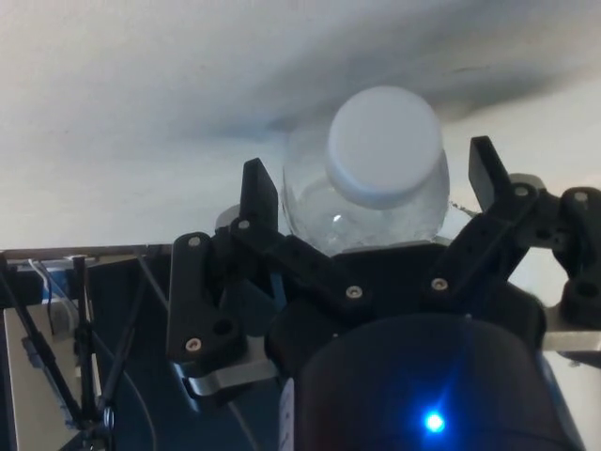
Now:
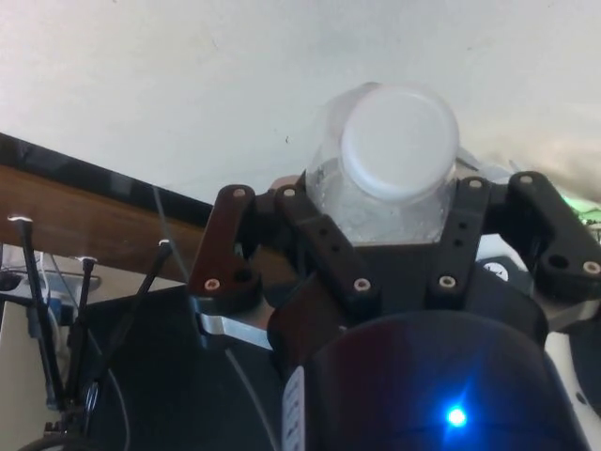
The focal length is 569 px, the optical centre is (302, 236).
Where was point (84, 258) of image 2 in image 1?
[73, 257]
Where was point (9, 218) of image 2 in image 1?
out of view
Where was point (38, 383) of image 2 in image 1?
hidden
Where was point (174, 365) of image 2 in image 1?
hidden
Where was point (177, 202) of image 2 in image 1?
hidden
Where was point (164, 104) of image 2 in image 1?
[101, 218]
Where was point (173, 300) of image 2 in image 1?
hidden
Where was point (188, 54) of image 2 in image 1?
[109, 198]
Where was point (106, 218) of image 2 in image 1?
hidden
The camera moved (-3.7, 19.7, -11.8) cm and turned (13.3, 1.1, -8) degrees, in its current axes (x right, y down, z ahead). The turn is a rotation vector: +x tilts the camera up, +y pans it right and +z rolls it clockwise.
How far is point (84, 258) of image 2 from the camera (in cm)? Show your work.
Same point in image 1: (73, 257)
Lens distortion: small
With the camera's turn undone = (73, 257) rotated by (-13.3, -1.1, 8) degrees = (43, 358)
Shift in y = 358 - 258 = 100 px
Pixels from centre = 358 - 236 = 122 px
Depth = (focal length · move down - pixels from centre · move ahead) / shift = (569 · 19.7 - 122 · (-11.8)) / 100 = (11209.3 - (-1439.6)) / 100 = 12648.9 / 100 = 126.5 cm
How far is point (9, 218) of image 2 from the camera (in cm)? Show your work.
Same point in image 1: out of view, so can't triangulate
Estimated depth ≈ 101.6 cm
